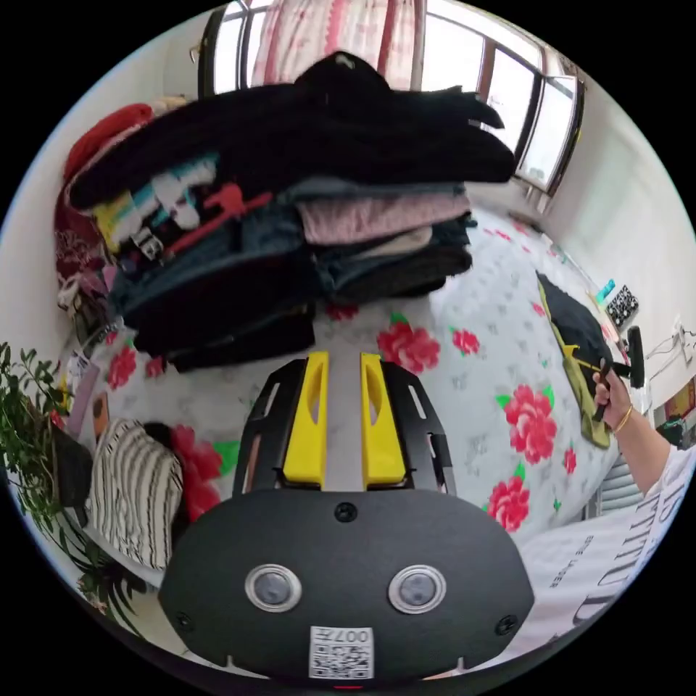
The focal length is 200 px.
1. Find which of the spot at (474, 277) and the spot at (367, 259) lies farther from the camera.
The spot at (474, 277)
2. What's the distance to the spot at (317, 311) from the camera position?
0.404 metres
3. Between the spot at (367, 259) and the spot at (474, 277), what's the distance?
0.396 metres
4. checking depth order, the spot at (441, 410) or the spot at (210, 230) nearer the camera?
The spot at (210, 230)
